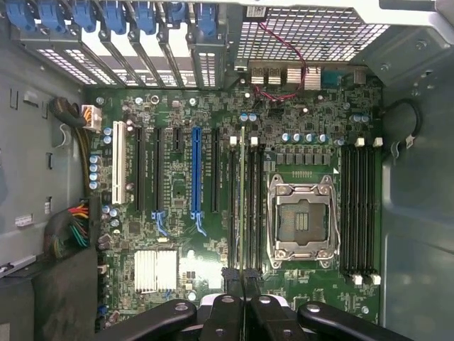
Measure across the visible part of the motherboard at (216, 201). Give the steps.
Real span ~ 30.3 cm
Endpoints: (104, 204), (380, 199)
Span in pixels = sqrt((380 - 104)**2 + (204 - 199)**2) = 276 px
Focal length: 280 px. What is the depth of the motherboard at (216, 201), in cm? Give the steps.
Distance = focal length * real span / span in pixels = 280 * 30.3 / 276 = 30.7 cm
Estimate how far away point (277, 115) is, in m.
0.307
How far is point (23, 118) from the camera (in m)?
0.208
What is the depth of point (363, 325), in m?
0.090
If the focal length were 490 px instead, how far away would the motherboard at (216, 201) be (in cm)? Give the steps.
Distance = focal length * real span / span in pixels = 490 * 30.3 / 276 = 53.8 cm
